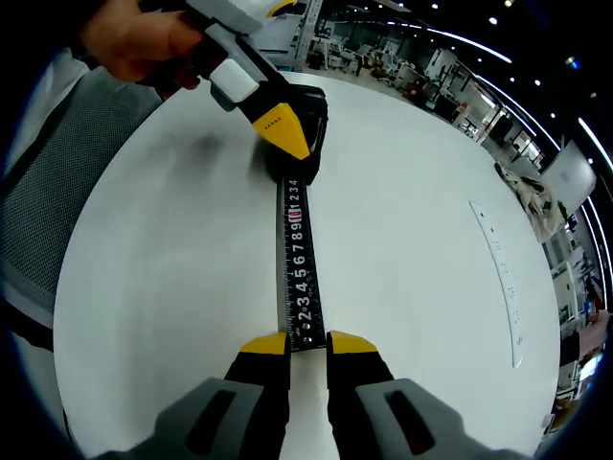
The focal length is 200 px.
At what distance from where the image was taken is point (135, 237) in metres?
0.133

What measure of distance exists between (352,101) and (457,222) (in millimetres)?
336

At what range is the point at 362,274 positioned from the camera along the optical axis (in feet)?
0.538

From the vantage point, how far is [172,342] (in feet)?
0.344

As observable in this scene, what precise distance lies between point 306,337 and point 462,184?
391 millimetres

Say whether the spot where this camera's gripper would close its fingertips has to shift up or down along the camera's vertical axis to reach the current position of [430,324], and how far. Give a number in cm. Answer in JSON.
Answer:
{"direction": "down", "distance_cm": 2.0}

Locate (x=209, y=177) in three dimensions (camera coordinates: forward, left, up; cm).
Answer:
(18.2, 10.2, 6.0)

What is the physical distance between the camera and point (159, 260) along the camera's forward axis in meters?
0.131

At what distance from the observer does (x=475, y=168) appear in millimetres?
395

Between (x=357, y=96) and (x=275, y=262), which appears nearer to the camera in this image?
(x=275, y=262)

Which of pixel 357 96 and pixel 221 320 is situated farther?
pixel 357 96

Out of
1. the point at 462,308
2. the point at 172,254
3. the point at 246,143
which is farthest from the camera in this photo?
the point at 246,143

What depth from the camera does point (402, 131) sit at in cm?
34.4

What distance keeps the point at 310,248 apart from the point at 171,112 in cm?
33.8

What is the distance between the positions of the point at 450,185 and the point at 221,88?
1.176 feet

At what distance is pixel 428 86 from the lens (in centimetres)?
295.9

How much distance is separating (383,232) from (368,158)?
0.119m

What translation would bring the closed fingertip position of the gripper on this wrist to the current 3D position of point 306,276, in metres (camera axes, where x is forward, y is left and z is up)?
(0.007, 0.007, 0.036)

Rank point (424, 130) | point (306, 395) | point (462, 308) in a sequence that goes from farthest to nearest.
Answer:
point (424, 130) > point (462, 308) > point (306, 395)

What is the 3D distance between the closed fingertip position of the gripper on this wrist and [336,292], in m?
0.036

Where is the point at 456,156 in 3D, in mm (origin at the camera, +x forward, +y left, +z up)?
(377, -363, 199)

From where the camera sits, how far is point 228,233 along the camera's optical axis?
0.157 meters

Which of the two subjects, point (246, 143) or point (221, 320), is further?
point (246, 143)

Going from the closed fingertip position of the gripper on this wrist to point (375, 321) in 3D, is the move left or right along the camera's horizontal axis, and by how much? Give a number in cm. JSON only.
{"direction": "right", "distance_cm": 4.8}

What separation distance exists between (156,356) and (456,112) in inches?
218.93

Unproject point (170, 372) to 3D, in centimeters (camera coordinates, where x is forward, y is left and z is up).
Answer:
(9.3, 9.8, -9.5)

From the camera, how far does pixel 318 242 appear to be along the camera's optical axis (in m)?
0.171
